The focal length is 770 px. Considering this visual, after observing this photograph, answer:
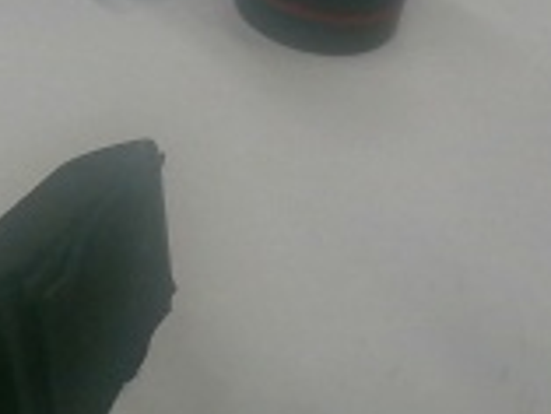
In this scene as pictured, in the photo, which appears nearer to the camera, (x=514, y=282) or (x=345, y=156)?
(x=514, y=282)

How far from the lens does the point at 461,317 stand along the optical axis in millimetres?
167

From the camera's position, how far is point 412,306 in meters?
0.167

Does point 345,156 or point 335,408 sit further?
point 345,156

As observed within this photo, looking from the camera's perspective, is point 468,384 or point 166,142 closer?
point 468,384

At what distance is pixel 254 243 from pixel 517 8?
14.5cm

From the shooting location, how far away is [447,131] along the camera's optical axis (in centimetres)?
20.7

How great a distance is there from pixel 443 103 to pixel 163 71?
0.079 meters

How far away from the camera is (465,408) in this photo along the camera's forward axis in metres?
0.152

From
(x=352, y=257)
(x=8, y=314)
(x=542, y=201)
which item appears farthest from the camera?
(x=542, y=201)

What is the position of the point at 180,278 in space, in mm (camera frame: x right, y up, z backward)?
(-19, -15, -165)

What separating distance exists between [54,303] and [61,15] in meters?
0.164

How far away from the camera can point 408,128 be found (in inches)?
8.14

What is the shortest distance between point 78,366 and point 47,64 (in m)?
0.143

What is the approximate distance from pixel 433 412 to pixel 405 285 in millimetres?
31

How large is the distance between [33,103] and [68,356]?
0.433ft

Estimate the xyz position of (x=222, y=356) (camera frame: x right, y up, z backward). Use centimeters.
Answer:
(-0.9, -2.9, -15.4)

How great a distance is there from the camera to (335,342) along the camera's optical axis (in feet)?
0.521

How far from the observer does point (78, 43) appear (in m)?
0.211

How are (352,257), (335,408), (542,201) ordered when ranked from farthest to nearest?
(542,201)
(352,257)
(335,408)

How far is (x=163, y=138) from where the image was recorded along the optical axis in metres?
0.192

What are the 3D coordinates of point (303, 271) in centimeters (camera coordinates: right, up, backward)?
(0.7, -1.4, -17.0)

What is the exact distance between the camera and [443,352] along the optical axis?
0.160 meters
